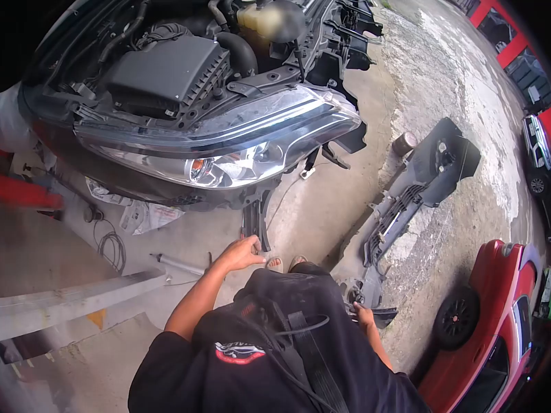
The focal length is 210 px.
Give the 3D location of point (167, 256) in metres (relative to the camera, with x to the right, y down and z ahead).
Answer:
(-0.778, 0.364, 1.357)

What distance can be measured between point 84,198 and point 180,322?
1651mm

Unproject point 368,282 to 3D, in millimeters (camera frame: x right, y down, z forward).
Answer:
(724, 567, 1430)

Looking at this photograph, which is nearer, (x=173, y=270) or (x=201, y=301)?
(x=201, y=301)

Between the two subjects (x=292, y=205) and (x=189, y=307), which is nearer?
(x=189, y=307)

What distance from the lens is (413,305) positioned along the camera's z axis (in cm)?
153.2

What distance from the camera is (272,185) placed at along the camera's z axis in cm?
107.8

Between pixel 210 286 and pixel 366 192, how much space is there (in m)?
1.516

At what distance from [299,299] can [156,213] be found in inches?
51.73

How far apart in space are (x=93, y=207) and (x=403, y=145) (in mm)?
2684

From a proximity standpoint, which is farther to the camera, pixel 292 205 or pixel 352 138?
pixel 292 205

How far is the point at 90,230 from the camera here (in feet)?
4.353

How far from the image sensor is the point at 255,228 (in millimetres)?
1418

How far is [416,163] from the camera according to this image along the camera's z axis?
1.550 metres

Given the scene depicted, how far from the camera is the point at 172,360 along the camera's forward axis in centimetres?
19.8

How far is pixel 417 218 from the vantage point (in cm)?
163.5

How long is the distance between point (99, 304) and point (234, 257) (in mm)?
728

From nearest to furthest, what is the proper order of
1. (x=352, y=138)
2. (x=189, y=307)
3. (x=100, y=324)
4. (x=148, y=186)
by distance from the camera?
(x=189, y=307) → (x=148, y=186) → (x=352, y=138) → (x=100, y=324)

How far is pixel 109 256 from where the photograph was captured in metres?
1.351

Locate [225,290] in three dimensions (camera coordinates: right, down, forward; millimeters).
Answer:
(-365, 621, 1438)

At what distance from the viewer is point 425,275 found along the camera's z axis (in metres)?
1.585

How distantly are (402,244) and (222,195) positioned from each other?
158.5 centimetres

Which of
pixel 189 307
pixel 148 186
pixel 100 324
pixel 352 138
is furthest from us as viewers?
pixel 100 324
